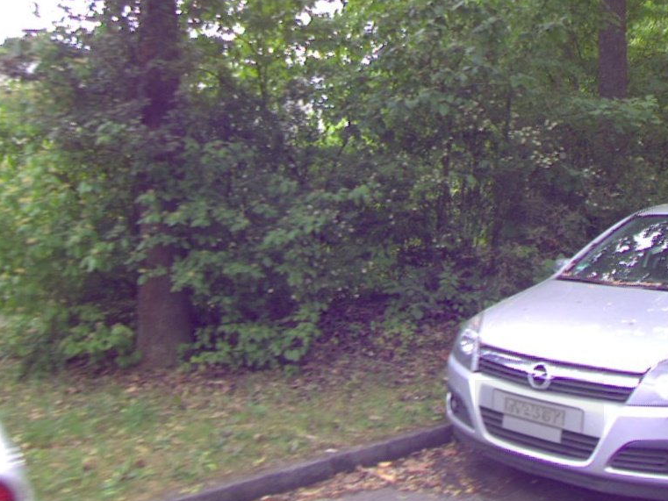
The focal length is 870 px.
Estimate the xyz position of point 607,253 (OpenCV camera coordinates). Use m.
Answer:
(1.71, 0.01, 5.55)

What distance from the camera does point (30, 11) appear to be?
262 inches

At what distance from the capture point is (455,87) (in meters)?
7.19

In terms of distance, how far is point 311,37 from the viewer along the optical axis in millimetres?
7447

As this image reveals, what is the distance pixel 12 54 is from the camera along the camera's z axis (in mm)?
5517

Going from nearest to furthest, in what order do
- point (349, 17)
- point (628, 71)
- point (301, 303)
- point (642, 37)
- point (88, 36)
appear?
point (88, 36) < point (301, 303) < point (349, 17) < point (628, 71) < point (642, 37)

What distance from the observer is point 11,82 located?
6.41 m

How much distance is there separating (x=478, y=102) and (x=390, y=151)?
1.07 meters

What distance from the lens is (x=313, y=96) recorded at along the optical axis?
8.06 m

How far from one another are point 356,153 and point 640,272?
334 cm

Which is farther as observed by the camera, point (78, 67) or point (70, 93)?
point (78, 67)

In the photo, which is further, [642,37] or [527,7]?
[642,37]

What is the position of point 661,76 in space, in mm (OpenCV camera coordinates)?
(4156, -2137, 11156)

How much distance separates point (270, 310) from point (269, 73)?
2.63 meters

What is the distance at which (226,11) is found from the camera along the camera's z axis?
276 inches

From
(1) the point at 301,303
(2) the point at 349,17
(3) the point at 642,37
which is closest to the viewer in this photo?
(1) the point at 301,303

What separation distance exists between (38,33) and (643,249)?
165 inches

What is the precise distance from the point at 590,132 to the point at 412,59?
8.62ft

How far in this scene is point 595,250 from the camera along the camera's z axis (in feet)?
18.4

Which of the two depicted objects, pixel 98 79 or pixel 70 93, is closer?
pixel 70 93

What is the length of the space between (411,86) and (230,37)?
1694mm

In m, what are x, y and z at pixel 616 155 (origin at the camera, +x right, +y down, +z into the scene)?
(2.69, -0.88, 8.40)

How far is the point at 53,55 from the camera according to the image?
5.76 meters
